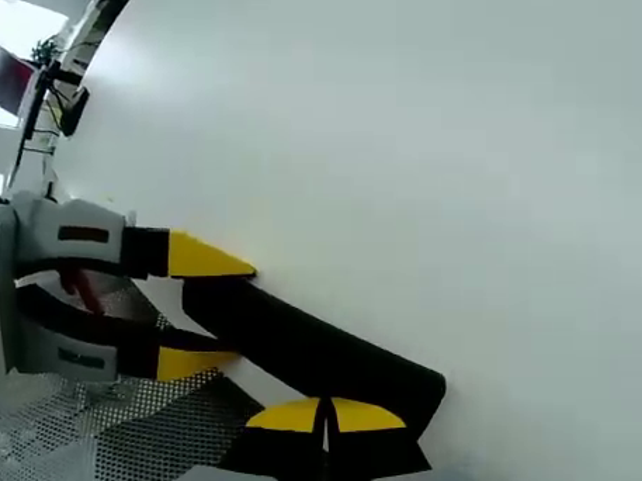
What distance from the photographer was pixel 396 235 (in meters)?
0.13

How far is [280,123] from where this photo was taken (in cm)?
16.4

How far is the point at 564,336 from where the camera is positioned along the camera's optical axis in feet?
0.30

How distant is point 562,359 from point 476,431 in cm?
5.2

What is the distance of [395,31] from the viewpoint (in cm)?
13.8

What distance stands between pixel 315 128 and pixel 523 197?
10.9cm

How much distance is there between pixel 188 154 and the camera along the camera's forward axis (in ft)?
0.65

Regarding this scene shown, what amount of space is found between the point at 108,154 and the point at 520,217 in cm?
38.4

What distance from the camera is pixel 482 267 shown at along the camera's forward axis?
112 mm

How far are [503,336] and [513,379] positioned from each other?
21 mm

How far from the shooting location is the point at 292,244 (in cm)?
15.2

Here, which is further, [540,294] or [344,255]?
[344,255]

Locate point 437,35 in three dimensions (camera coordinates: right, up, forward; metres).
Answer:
(0.063, 0.115, 0.127)

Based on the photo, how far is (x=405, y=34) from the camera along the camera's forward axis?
135mm

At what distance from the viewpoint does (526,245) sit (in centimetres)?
10.4

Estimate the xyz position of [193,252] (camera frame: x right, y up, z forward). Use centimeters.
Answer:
(-5.9, -0.5, 12.9)

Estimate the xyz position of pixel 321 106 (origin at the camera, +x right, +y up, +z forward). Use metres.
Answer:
(0.000, 0.075, 0.153)

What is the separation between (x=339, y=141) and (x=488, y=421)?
0.15 meters

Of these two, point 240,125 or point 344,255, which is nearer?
point 344,255

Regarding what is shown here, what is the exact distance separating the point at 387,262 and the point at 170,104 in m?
0.23

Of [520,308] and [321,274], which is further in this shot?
[321,274]
